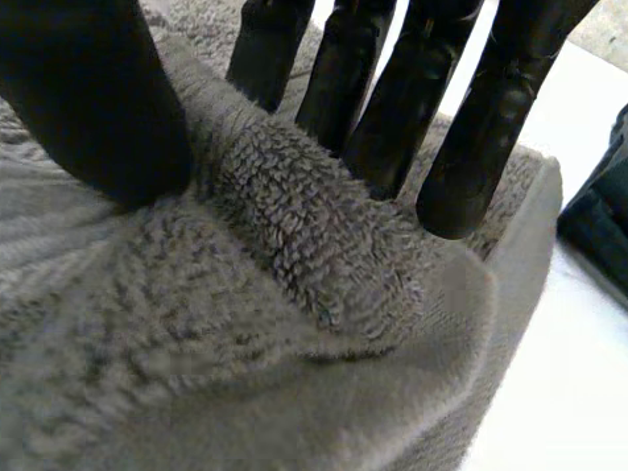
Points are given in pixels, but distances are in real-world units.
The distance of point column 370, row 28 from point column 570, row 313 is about 9.6 cm.
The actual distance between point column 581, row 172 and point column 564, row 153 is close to 1.3 cm.
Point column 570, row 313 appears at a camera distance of 15.0 cm.
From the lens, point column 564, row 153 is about 24.4 cm away.
